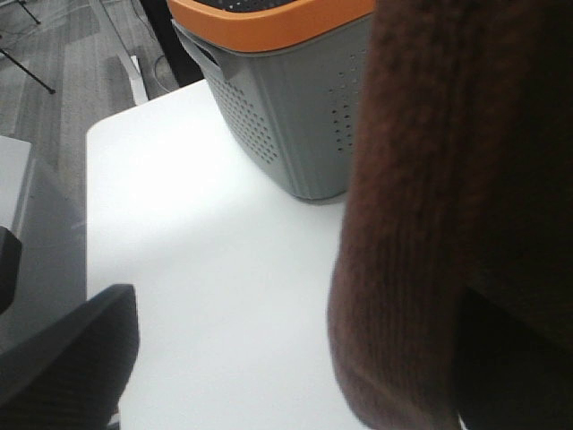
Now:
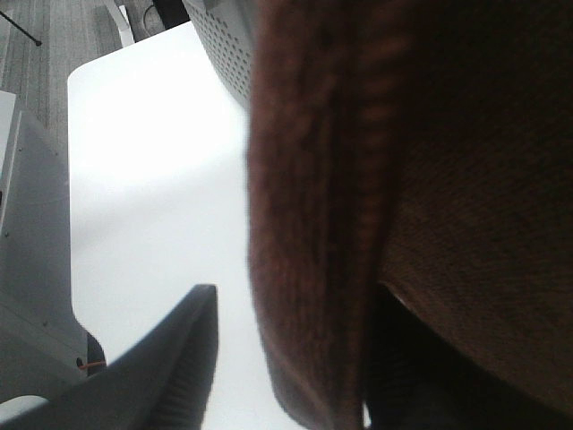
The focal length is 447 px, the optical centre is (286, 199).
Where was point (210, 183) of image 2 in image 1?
[221, 232]
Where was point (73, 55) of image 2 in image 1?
[85, 103]
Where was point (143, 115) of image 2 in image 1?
[158, 167]
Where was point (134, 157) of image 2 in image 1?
[149, 207]
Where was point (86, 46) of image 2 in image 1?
[98, 94]
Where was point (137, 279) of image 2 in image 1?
[150, 326]
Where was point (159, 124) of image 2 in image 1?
[173, 177]
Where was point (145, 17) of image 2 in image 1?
[156, 67]
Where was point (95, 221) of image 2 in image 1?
[111, 270]
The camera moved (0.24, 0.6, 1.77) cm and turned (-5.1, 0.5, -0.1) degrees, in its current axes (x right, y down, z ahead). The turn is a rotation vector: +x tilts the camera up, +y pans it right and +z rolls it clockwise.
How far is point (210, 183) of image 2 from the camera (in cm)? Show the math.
Match in image 1: (221, 232)
Lens distortion: small
Corrected for the turn = (221, 232) rotated by (5.1, -0.5, 0.1) degrees = (217, 192)
Disparity in y = 192 - 183 = 9 px, too small to triangulate
Depth by eye ~ 31.4 cm
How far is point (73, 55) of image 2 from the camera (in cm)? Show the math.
Match in image 1: (85, 103)
Lens distortion: small
Corrected for the turn = (85, 103) rotated by (5.1, -0.5, 0.1) degrees = (76, 60)
Disparity in y = 60 - 55 = 5 px, too small to triangulate
Depth by eye ~ 170.2 cm
